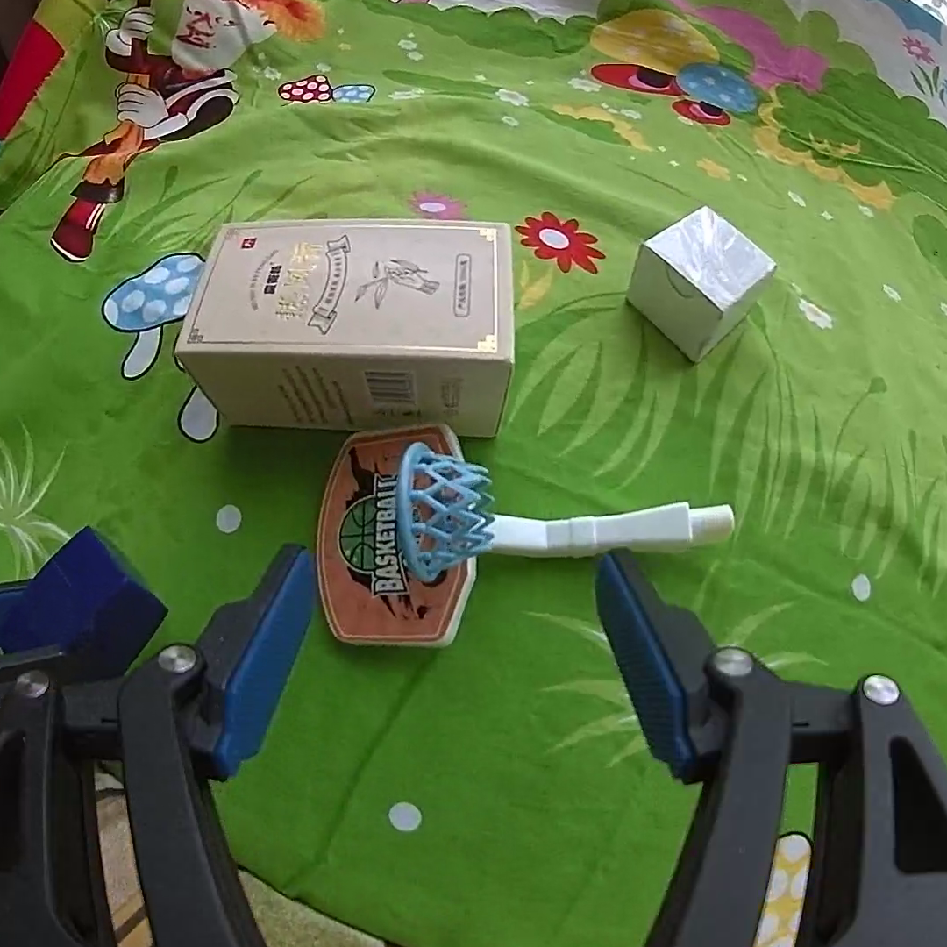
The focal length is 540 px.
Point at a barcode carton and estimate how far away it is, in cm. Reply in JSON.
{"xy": [350, 326], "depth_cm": 14.1}
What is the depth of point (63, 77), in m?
0.213
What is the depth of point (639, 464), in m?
0.178
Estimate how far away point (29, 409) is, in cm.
17.4
